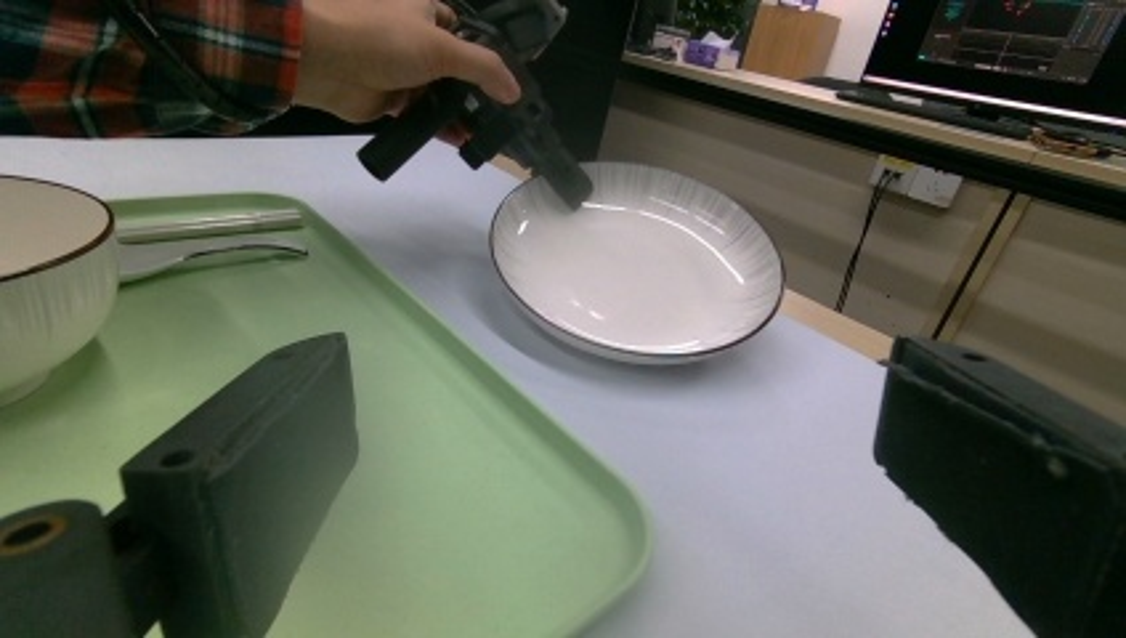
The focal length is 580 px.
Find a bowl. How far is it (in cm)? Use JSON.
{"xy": [38, 280], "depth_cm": 18.3}
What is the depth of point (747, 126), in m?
1.588
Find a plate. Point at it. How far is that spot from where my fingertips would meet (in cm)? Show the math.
Where the fingertips would meet: pixel (608, 351), depth ≈ 11.2 cm
Plate: pixel (638, 267), depth ≈ 37.3 cm
Forward = object depth − fingertip depth = 37.3 − 11.2 = 26.1 cm
Right of the fingertips ≈ 4.0 cm
Down from the fingertips ≈ -3.9 cm
Total distance = √(forward² + right² + down²) = √(26.1² + 4.0² + (-3.9)²) = 26.7 cm
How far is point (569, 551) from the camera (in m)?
0.201
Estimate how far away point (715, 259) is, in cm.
38.1
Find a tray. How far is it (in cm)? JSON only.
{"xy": [439, 439], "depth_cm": 23.7}
